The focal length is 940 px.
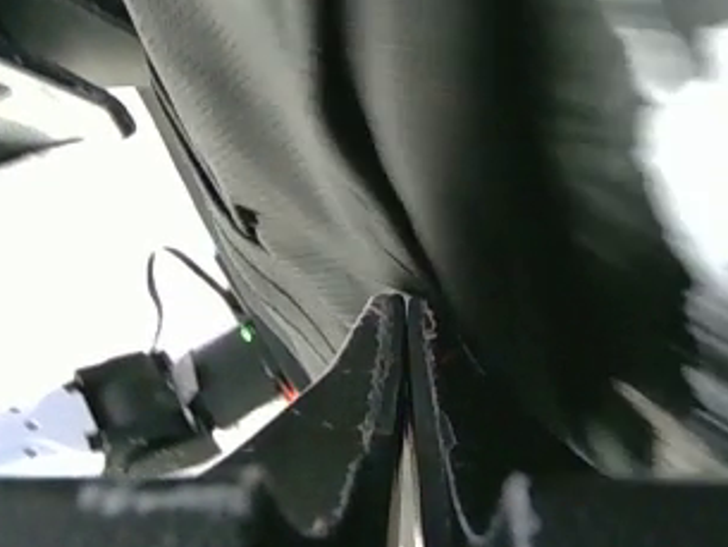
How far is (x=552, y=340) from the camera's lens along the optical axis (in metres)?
0.11

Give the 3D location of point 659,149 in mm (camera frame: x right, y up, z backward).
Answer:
(23, 10, -72)

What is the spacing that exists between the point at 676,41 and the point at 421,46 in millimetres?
33

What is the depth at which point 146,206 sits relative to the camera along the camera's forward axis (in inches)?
37.00

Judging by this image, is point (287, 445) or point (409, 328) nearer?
point (287, 445)

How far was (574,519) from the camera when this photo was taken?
1.52 inches

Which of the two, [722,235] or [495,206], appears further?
[495,206]

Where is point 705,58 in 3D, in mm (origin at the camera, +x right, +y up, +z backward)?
(23, 14, -60)

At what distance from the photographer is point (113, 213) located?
936mm

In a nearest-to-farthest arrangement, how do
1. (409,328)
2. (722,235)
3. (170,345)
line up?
(722,235) → (409,328) → (170,345)

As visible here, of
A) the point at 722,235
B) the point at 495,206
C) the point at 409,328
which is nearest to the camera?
the point at 722,235

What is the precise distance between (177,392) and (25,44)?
0.42 metres

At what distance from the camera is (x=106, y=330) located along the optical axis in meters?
1.02

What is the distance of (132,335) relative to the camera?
1028 mm

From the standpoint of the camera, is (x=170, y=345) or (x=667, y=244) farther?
(x=170, y=345)

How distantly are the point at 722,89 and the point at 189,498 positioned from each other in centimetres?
4.3

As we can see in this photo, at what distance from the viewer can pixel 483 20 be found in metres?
0.08

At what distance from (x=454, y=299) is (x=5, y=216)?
0.88m

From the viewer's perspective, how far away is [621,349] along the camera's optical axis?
102mm

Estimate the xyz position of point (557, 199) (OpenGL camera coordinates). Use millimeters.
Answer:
(20, 8, -94)

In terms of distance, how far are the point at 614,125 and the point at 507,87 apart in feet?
0.05

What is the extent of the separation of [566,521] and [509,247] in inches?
2.68

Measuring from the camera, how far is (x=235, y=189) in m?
0.20
